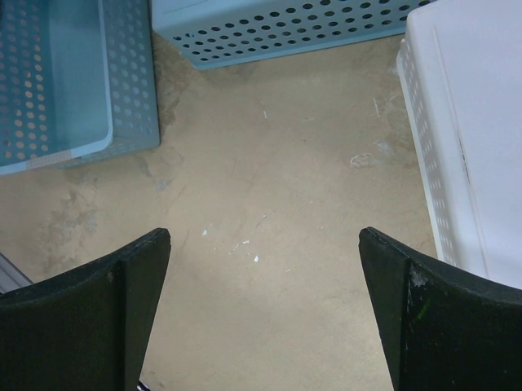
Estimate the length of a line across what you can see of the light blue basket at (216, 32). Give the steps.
True size ≈ 22.2 cm
Edge pixels: (160, 35), (394, 35)
Size in pixels = 394 - 160 = 234 px
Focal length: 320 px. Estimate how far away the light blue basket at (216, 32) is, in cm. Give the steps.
Distance from the camera = focal length × true size / size in pixels = 320 × 22.2 / 234 = 30.4 cm
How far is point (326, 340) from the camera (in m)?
0.32
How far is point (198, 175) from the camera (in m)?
0.38
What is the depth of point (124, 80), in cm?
34.7
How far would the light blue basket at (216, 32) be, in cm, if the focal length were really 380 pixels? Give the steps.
Distance from the camera = focal length × true size / size in pixels = 380 × 22.2 / 234 = 36.1 cm
